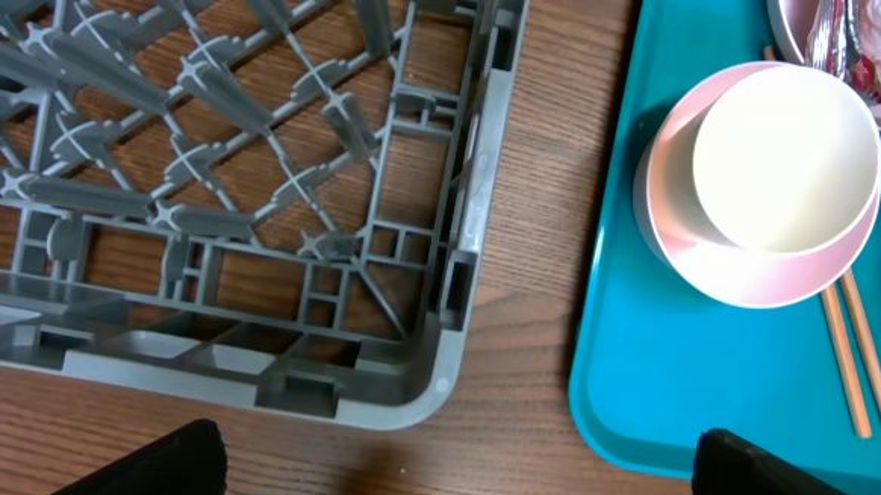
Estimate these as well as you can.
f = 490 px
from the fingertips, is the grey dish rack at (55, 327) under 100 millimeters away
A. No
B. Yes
A
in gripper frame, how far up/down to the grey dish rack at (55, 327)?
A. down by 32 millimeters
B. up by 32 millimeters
A
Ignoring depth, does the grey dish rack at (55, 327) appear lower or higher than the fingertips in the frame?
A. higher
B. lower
A
